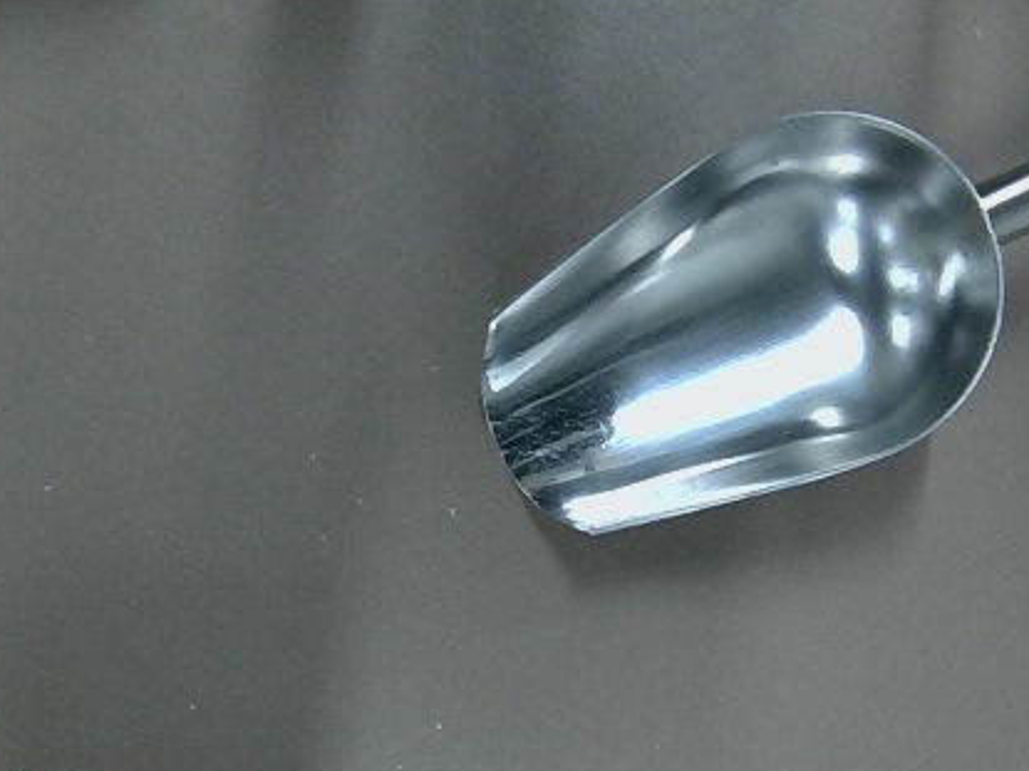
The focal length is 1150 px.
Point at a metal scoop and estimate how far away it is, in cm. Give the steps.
Location: (789, 313)
Opposite edges: (823, 116), (964, 397)
Size in the image = √((964 - 823)² + (397 - 116)²) = 314 px
Real size ≈ 8.8 cm
Depth = focal length · real size / size in the image = 1150 · 8.8 / 314 = 32.2 cm
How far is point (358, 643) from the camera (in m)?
0.338
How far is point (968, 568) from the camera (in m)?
0.359
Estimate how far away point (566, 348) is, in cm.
33.3
